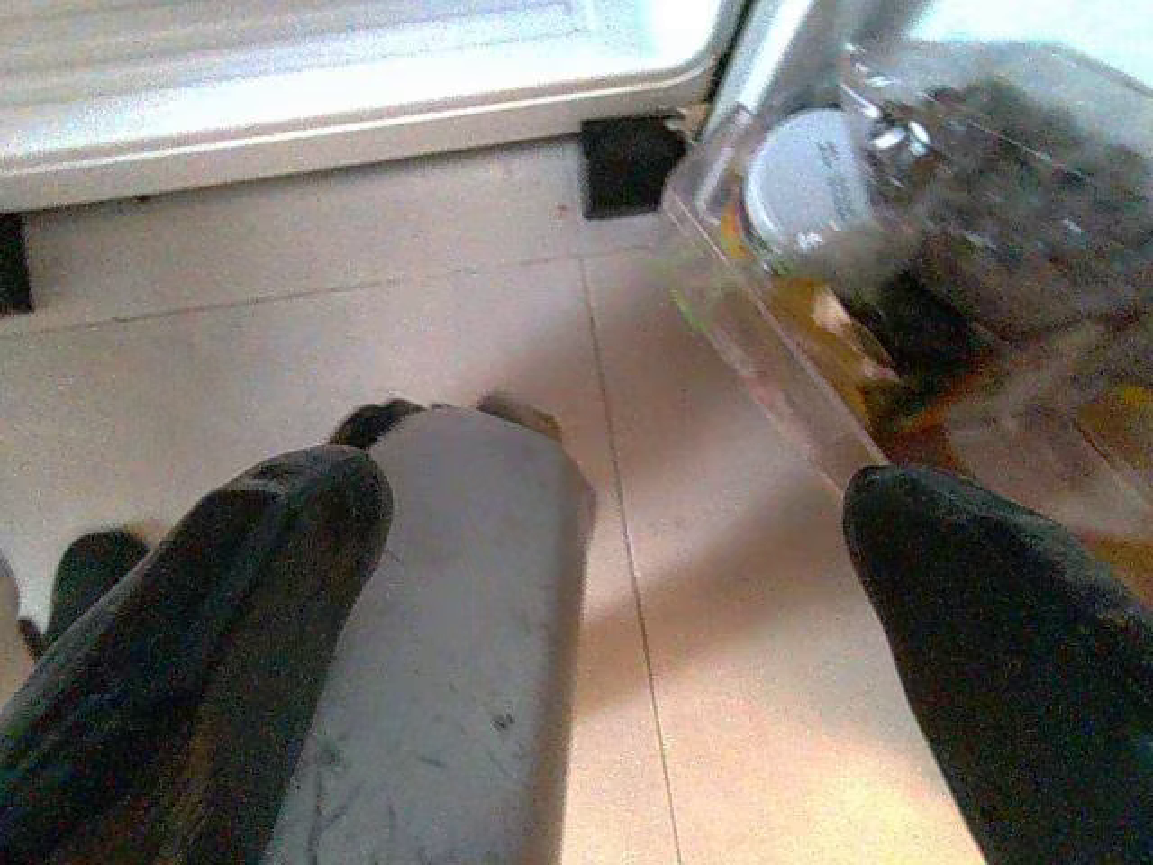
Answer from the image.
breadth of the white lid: 4.8 cm
